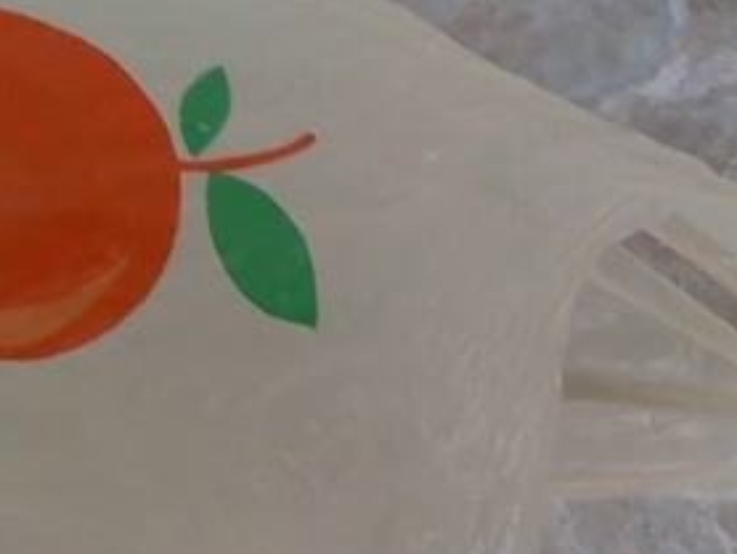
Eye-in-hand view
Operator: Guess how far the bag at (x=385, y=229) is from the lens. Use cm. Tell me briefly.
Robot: 25.0 centimeters, roughly.
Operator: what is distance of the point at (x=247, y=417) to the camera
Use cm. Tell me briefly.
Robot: I'd estimate 23.6 centimeters.
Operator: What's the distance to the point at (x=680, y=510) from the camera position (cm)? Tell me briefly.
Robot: About 26.3 centimeters.
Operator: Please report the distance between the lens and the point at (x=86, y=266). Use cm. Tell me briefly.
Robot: Approximately 24.1 centimeters.
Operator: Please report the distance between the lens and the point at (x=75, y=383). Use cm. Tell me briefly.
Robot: About 23.5 centimeters.
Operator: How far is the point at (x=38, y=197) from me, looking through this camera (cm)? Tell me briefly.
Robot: The camera is 24.3 centimeters from the point at (x=38, y=197).
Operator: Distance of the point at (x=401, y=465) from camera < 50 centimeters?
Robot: yes
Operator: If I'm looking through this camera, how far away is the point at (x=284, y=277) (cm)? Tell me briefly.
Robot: The depth is 24.5 centimeters.
